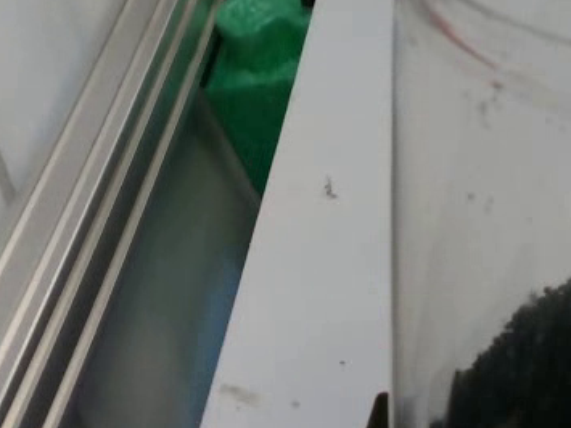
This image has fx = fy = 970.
[request] In this picture, how far from the camera is the spot at pixel column 267, row 36?
[reply] 29.9 inches
[request] what depth is the spot at pixel column 245, row 298 at
[reply] 19.3 inches
[request] Need depth of the spot at pixel column 119, row 227 from the camera.
[reply] 25.3 inches
[request] Please identify which of the spot at pixel column 161, row 293 and the spot at pixel column 36, row 382 is nearest the camera.
[reply] The spot at pixel column 36, row 382
[request] How far off is the spot at pixel column 232, row 2 from whoever took this picture?
[reply] 31.2 inches
[request] What is the distance between the camera and the spot at pixel column 176, row 296?
[reply] 32.6 inches
